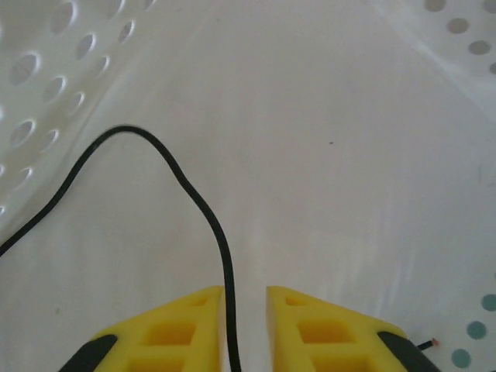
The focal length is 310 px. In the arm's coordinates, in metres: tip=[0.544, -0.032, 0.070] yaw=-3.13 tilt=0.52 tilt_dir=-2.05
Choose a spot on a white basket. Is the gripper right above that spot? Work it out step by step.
White basket: at (339, 160)
Spot straight below the gripper: (222, 269)
Error right in the picture ≈ 0.056 m
Error up in the picture ≈ 0.047 m
Picture right, in the arm's axes = (cos(yaw), sin(yaw)) = (cos(-3.13), sin(-3.13)) = (-1.000, -0.012)
Picture up, in the arm's axes = (-sin(yaw), cos(yaw)) = (0.012, -1.000)
Move = error right × picture right + error up × picture up = 0.056 × (-1.000, -0.012) + 0.047 × (0.012, -1.000) = (-0.055, -0.048) m
Goal = tip + move = (0.544, -0.032) + (-0.055, -0.048) = (0.489, -0.080) m
Length of the move = √((-0.055)² + (-0.048)²) = 0.073 m
Lined up (within 0.02 m)? 0.073 ≥ 0.02, so no
